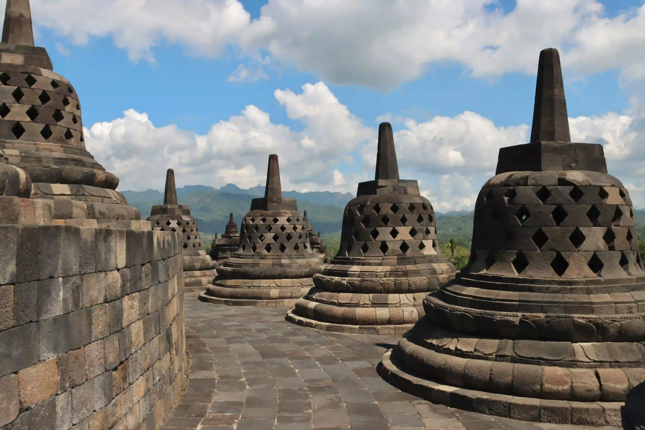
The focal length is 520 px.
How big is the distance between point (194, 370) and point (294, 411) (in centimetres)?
231

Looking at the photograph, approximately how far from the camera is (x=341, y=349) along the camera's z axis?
9.36 m

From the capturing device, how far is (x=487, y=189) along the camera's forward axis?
7.34m

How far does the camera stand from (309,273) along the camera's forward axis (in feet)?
52.3

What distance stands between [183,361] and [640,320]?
19.3 ft

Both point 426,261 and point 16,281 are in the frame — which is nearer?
point 16,281

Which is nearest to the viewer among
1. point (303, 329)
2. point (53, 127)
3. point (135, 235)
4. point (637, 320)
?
point (135, 235)

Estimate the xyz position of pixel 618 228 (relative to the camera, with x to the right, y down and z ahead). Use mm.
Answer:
(3845, 170, 6801)

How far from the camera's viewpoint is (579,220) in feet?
21.8

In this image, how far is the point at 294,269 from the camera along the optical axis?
15656mm

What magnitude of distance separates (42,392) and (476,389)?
4653 millimetres

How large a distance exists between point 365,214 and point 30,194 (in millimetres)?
8112

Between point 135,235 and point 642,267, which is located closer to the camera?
point 135,235

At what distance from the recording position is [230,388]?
6.92 meters

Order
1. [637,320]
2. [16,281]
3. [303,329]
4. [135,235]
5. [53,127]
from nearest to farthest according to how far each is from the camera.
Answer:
[16,281] → [135,235] → [637,320] → [53,127] → [303,329]

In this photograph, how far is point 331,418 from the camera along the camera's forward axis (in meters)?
5.91

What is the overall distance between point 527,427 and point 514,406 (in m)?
0.29

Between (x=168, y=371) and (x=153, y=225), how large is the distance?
536 inches

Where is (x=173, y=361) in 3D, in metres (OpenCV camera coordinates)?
(-1.83, 1.81, 6.46)

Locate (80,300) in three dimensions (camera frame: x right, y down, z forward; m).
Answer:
(-1.81, 0.64, 3.92)

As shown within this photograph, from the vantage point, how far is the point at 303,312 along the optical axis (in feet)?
39.7

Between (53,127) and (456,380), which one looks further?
(53,127)

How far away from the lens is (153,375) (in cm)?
548
